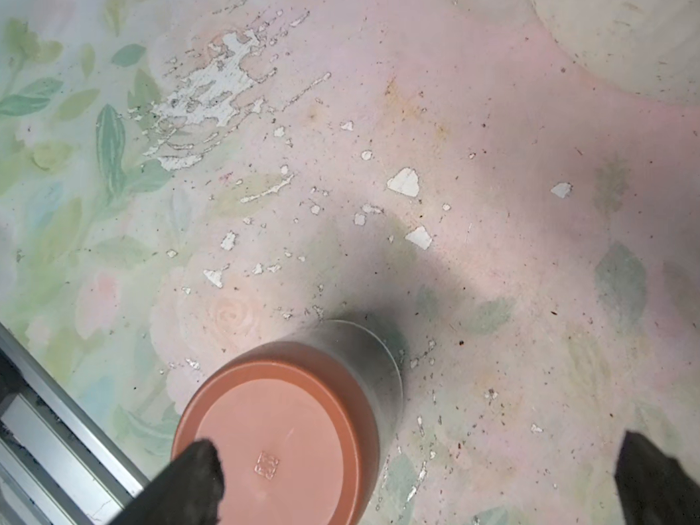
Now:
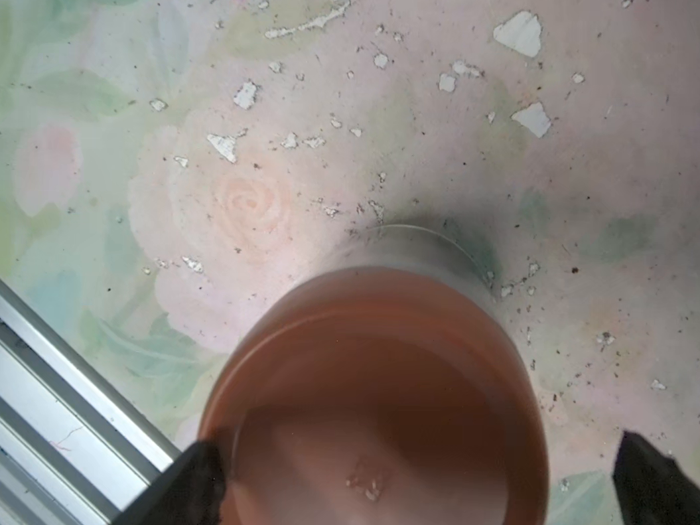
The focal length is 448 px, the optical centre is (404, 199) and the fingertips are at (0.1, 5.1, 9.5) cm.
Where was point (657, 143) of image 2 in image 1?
[506, 245]
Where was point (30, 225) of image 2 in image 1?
[83, 345]
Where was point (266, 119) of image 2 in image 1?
[242, 255]
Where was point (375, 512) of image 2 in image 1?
[270, 487]
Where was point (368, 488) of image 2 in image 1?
[267, 472]
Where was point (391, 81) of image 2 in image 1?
[323, 222]
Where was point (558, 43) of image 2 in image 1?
[430, 186]
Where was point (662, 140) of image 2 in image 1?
[509, 243]
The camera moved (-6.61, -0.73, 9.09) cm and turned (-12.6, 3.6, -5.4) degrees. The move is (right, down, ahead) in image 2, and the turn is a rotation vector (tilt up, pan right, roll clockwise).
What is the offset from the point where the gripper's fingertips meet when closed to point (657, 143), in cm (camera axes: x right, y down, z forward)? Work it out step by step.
Same point in image 1: (506, 245)
Lens distortion: small
With the camera's turn undone = (506, 245) rotated by (12.6, -3.6, 5.4) degrees = (477, 154)
Parallax in x = 477 − 657 = -180 px
Pixels from centre = 477 − 404 = 73 px
Depth = (focal length × move right − pixels from centre × move ahead) ÷ parallax = (448 × (-6.61) − 73 × 9.09) ÷ (-180) = (-2961.28 − 663.57) ÷ (-180) = -3624.85 ÷ (-180) = 20.1 cm
Right of the camera = (x − centre x) × depth ÷ focal length = (657 − 404) × 20.1 ÷ 448 = 11.4 cm
Down from the camera = (y − centre y) × depth ÷ focal length = (143 − 199) × 20.1 ÷ 448 = -2.5 cm
From the fingertips = (right, down, depth) − fingertips = (11.4, -2.5, 20.1) − (0.1, 5.1, 9.5) = (11.3, -7.6, 10.6) cm
Would closing now pinch that exact spot? no
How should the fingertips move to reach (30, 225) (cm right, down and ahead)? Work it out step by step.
Same point in image 1: (83, 345)
Lens distortion: small
With the camera's turn undone = (83, 345) rotated by (12.6, -3.6, 5.4) degrees = (44, 214)
Parallax in x = 44 − 30 = 14 px
Pixels from centre = 44 − 404 = -360 px
Depth = (focal length × move right − pixels from centre × move ahead) ÷ parallax = (448 × (-6.61) − (-360) × 9.09) ÷ 14 = (-2961.28 − (-3272.4)) ÷ 14 = 311.12 ÷ 14 = 22.2 cm
Right of the camera ≈ -18.7 cm
Down from the camera ≈ 1.2 cm
From the fingertips = (right, down, depth) − fingertips = (-18.7, 1.2, 22.2) − (0.1, 5.1, 9.5) = (-18.8, -3.9, 12.7) cm
Would closing now pinch that exact spot? no
